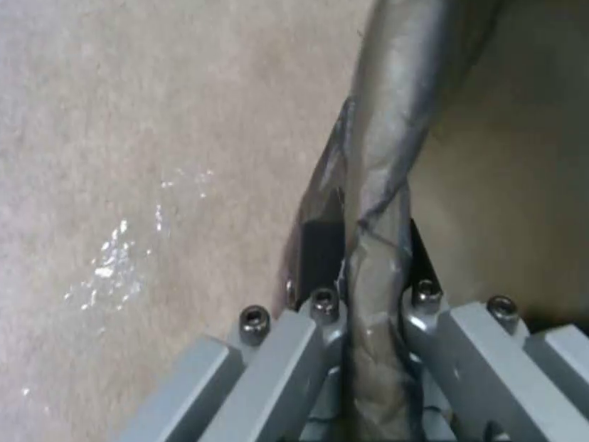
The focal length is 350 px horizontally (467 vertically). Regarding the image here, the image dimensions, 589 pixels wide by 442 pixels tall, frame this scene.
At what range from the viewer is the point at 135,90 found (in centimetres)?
35.0

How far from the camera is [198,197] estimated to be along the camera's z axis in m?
0.332

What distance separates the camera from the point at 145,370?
0.294m

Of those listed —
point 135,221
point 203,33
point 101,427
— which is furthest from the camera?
point 203,33

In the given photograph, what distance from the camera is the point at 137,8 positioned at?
1.225 ft

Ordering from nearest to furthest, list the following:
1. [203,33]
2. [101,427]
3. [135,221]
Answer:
[101,427]
[135,221]
[203,33]

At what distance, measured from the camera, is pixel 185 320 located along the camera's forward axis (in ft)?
1.003

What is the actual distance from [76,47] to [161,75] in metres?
0.086

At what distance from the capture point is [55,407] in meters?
0.282

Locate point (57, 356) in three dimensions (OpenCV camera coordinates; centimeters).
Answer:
(-19.1, 8.2, 29.0)

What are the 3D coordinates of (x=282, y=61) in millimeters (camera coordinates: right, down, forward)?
(-13, -132, 385)

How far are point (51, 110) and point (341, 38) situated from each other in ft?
0.990

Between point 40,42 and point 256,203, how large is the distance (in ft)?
0.808

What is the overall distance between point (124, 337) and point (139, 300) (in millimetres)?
25

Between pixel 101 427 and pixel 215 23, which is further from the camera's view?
pixel 215 23

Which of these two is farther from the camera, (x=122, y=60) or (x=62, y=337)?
(x=122, y=60)

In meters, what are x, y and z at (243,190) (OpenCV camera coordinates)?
(-0.049, -0.022, 0.343)

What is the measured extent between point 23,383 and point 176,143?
7.54 inches

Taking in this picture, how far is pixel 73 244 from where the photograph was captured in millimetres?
310

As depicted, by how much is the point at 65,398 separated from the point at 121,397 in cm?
4.2

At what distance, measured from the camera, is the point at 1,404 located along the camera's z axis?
27.8cm

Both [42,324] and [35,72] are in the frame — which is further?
[35,72]

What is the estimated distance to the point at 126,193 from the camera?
32.5 cm
